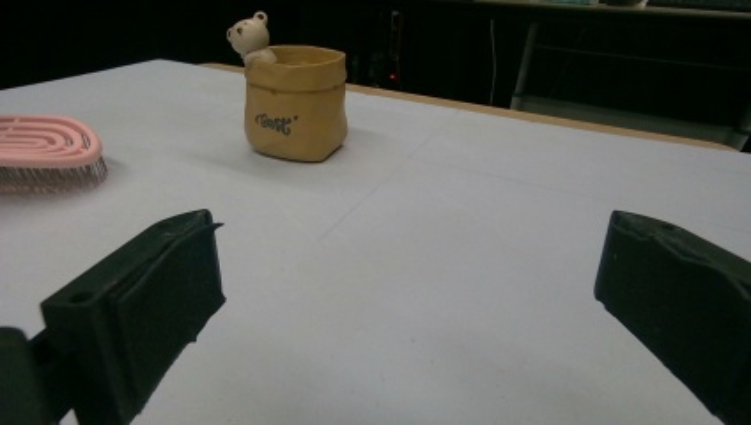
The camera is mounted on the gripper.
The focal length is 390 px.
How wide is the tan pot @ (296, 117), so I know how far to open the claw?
7.4 centimeters
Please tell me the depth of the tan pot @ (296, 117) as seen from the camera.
28.9 centimeters
